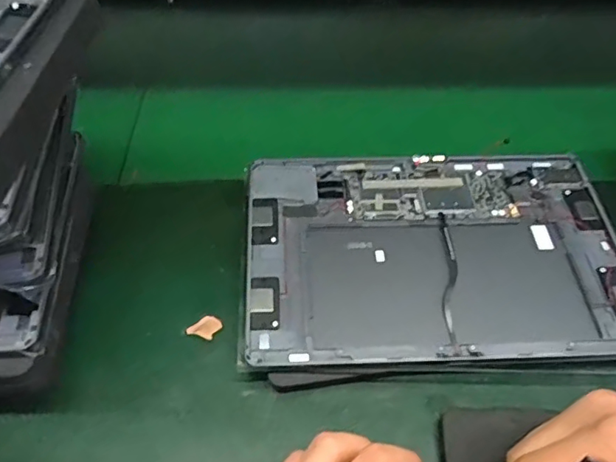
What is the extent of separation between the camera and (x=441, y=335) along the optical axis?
334 millimetres

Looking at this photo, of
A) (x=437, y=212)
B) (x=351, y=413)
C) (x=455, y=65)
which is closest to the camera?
(x=351, y=413)

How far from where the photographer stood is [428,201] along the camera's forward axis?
39.5cm

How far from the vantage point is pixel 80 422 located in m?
0.311

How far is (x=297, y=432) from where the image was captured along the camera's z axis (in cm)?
31.0

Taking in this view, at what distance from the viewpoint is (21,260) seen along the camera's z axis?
0.290m

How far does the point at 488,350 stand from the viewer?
0.326 m

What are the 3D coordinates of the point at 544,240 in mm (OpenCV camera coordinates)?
(167, 7, 381)

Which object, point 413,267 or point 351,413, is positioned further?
point 413,267

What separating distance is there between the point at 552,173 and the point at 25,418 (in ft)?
1.302

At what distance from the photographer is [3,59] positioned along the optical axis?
25.3 centimetres

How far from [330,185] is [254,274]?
0.315ft

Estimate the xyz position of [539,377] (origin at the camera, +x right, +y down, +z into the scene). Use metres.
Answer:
(0.139, 0.088, 0.325)

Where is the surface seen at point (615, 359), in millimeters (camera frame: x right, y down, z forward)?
(184, 77, 324)

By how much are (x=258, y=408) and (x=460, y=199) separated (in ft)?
0.681

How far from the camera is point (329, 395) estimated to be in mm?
321

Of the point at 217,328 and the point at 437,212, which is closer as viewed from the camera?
the point at 217,328

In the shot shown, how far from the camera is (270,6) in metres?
0.672

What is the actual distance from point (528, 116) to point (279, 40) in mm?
362

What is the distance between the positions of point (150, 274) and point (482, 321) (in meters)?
0.224

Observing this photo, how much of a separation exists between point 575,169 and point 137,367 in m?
0.350

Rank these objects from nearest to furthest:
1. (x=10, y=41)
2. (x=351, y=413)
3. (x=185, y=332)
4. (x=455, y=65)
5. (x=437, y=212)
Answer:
(x=10, y=41), (x=351, y=413), (x=185, y=332), (x=437, y=212), (x=455, y=65)

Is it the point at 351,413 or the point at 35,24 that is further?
the point at 351,413
